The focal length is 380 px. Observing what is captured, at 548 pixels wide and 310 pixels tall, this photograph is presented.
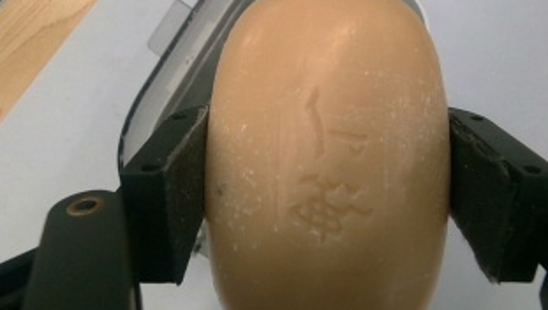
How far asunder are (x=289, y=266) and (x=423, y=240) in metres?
0.03

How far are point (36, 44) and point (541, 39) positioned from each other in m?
0.28

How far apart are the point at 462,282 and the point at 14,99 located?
258 mm

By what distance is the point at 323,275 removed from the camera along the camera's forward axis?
0.08m

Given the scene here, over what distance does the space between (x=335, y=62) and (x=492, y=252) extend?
50mm

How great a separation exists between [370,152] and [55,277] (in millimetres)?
56

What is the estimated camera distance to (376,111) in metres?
0.07

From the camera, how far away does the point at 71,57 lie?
208 millimetres

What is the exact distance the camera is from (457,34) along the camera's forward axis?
0.19m

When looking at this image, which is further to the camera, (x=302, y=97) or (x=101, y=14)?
(x=101, y=14)

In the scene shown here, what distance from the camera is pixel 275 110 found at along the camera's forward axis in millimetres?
76

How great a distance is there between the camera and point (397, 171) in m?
0.08

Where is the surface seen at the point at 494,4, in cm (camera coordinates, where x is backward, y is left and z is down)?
(-18.6, -11.3, -7.7)

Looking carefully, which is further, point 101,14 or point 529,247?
point 101,14

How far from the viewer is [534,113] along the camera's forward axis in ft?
0.58

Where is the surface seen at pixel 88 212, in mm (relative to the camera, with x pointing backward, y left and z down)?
(-72, 33, 10)

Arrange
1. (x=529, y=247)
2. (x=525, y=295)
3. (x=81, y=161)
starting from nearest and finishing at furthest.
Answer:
(x=529, y=247) → (x=525, y=295) → (x=81, y=161)

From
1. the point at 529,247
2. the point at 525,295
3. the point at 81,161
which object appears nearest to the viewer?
the point at 529,247

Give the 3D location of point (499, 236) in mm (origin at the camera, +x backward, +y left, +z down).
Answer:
(-73, -45, 16)

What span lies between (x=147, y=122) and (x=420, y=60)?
10.2 cm

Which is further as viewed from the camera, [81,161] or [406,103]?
[81,161]

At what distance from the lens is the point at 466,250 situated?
0.576ft

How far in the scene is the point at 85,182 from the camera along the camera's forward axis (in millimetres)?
199
